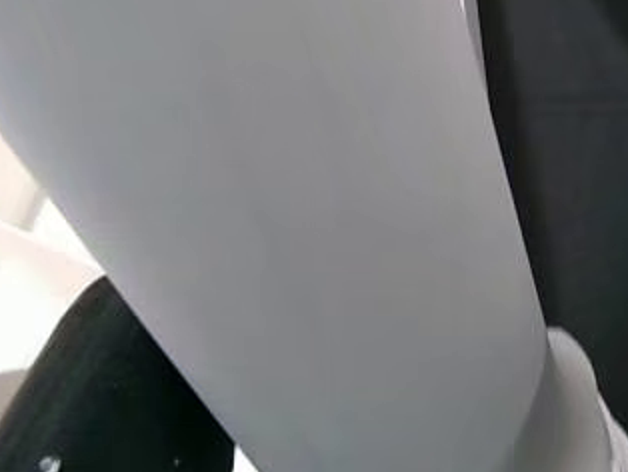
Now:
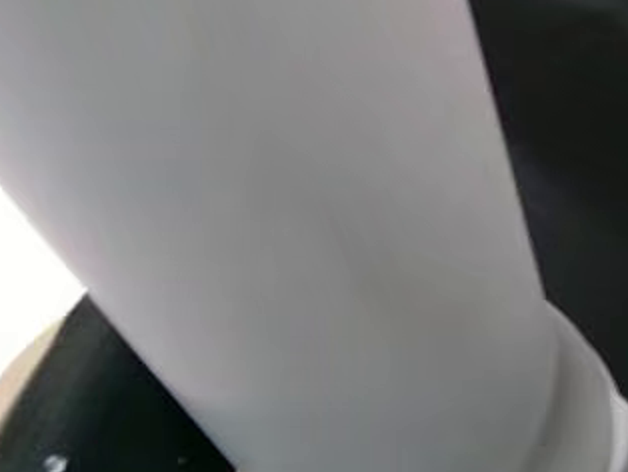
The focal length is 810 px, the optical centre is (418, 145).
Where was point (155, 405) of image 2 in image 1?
on the gripper
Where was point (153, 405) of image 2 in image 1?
on the gripper
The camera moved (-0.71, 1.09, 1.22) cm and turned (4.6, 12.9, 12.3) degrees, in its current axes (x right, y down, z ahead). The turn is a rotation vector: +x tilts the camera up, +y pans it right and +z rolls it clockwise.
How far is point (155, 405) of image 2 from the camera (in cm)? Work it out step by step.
Same point in image 1: it moves with the camera, so can't triangulate
Depth ~ 6.7 cm
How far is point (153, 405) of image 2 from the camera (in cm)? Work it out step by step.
Same point in image 1: it moves with the camera, so can't triangulate
Depth ~ 6.7 cm
